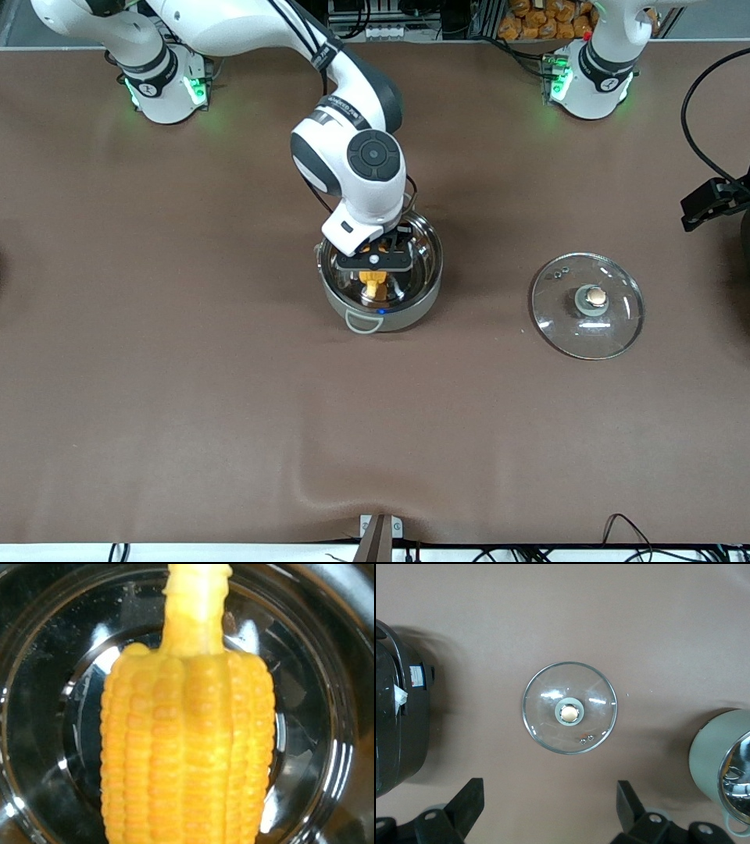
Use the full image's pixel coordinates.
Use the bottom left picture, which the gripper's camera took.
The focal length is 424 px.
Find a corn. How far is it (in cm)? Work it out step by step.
Location: (187, 787)
Edges: (102, 745), (274, 745)
Size in pixels = 274 - 102 = 172 px
Real size ≈ 4.8 cm
Depth = focal length * real size / size in pixels = 424 * 4.8 / 172 = 11.8 cm
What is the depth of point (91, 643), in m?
0.21
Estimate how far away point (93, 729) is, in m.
0.22
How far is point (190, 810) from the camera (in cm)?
11.1
